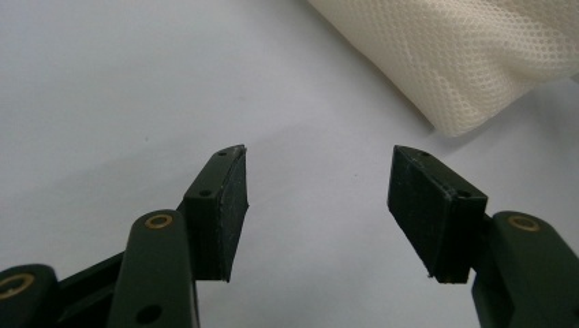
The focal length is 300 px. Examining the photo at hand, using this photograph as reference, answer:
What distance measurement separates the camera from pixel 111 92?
0.524ft

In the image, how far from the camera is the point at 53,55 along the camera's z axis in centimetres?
15.8

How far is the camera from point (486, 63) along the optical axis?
17.9 centimetres

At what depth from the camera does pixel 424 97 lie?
197 millimetres

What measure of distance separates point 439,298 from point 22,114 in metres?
0.240

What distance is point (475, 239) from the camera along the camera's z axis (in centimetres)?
7.5

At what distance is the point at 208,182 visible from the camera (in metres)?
0.081

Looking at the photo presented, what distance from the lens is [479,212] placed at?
7.3cm

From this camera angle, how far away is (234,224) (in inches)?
3.54

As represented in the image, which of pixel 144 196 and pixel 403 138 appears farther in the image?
pixel 403 138

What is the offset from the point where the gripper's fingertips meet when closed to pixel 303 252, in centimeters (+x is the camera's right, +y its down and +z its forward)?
(-0.2, 4.1, 4.5)

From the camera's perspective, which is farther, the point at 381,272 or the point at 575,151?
the point at 575,151

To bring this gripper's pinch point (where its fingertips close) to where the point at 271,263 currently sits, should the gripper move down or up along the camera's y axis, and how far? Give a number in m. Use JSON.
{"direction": "down", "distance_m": 0.044}

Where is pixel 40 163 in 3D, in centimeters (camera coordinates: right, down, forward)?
(-11.6, 0.0, 13.7)

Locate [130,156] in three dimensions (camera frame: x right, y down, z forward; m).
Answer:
(-0.081, -0.004, 0.150)

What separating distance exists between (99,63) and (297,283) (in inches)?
6.36

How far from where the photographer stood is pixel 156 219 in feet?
0.238

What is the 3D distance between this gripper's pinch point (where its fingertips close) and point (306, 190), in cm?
5.9

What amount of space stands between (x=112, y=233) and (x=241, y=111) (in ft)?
0.304

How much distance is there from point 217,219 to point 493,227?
0.221ft

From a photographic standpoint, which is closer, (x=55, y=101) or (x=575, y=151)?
(x=55, y=101)

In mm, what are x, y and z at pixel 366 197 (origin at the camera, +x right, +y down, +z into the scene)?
(48, 21, 180)

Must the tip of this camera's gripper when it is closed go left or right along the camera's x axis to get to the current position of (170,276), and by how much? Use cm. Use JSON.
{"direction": "left", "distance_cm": 3.3}

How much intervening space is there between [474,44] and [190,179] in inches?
7.12

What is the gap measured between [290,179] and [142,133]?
0.274ft
